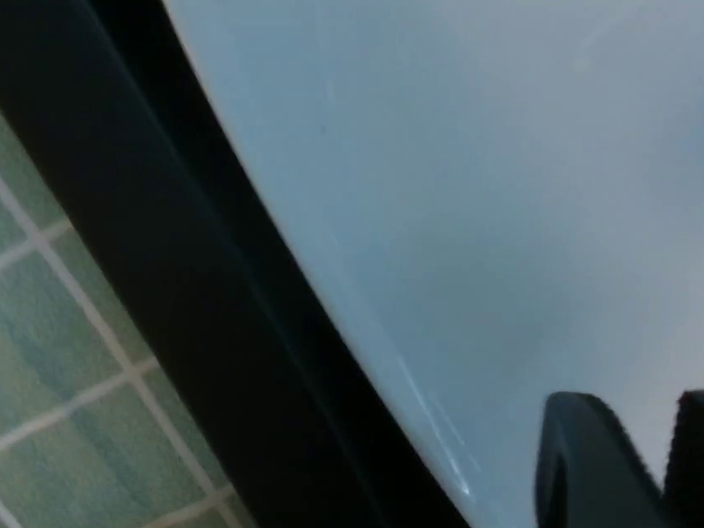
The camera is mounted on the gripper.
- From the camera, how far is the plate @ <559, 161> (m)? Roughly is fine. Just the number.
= 0.19
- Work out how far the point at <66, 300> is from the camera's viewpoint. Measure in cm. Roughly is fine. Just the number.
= 18
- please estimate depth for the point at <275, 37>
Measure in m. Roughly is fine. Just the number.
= 0.17
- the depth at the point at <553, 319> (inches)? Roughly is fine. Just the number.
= 8
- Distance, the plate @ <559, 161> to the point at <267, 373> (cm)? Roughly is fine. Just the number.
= 9
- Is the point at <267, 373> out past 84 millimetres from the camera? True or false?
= True.
